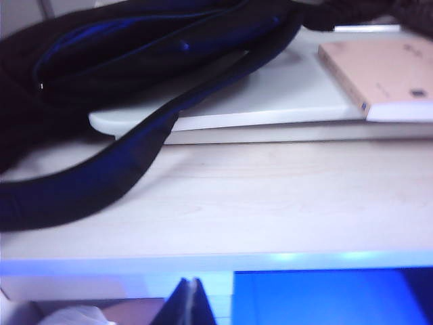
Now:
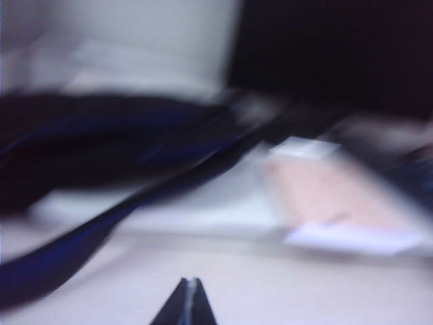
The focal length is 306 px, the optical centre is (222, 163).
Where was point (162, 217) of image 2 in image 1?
[222, 113]
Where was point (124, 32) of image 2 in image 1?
out of view
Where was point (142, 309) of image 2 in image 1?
[215, 203]
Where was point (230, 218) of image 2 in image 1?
[298, 107]
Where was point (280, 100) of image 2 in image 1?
out of view
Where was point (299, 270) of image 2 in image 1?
[384, 156]
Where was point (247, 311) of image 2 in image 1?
[326, 200]
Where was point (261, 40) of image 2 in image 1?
out of view
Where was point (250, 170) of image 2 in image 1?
[317, 55]
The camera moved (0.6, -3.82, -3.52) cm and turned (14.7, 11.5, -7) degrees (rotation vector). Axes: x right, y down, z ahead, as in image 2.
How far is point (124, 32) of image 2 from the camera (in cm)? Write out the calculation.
In image 1: out of view, so can't triangulate
Depth ≈ 71.0 cm
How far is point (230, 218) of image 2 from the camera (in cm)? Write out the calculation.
In image 1: (298, 107)
Lens distortion: small
Without the rotation = (298, 107) rotated by (-14.7, -11.5, 7) degrees = (236, 192)
Shift in y = 192 - 218 = -26 px
Pixels from centre = 192 - 163 = 29 px
Depth = (focal length * move down - pixels from centre * move ahead) / shift = (306 * (-3.82) - 29 * (-3.52)) / (-26) = (-1168.92 - (-102.08)) / (-26) = -1066.84 / (-26) = 41.0 cm
